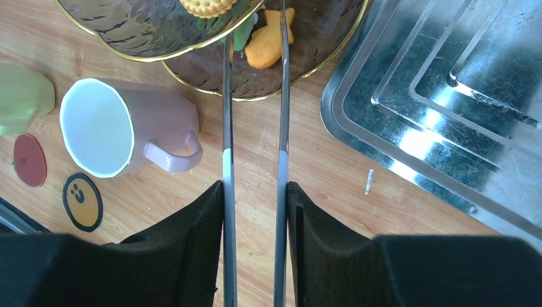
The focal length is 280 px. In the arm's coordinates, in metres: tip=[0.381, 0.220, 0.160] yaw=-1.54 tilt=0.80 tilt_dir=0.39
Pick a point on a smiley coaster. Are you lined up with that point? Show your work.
Smiley coaster: pixel (82, 198)
Spot straight below the gripper: (310, 154)
Gap right in the picture ~ -0.347 m
Gap up in the picture ~ -0.085 m
Picture right, in the arm's axes = (cos(yaw), sin(yaw)) = (cos(-1.54), sin(-1.54)) = (0.031, -1.000)
Picture up, in the arm's axes = (-sin(yaw), cos(yaw)) = (1.000, 0.031)
Move = gap right * picture right + gap up * picture up = -0.347 * (0.031, -1.000) + (-0.085) * (1.000, 0.031) = (-0.096, 0.344) m
Goal = tip + move = (0.381, 0.220) + (-0.096, 0.344) = (0.285, 0.564) m
Length of the move = sqrt((-0.096)**2 + 0.344**2) = 0.357 m
Lined up (within 0.02 m)? 0.357 >= 0.02, so no
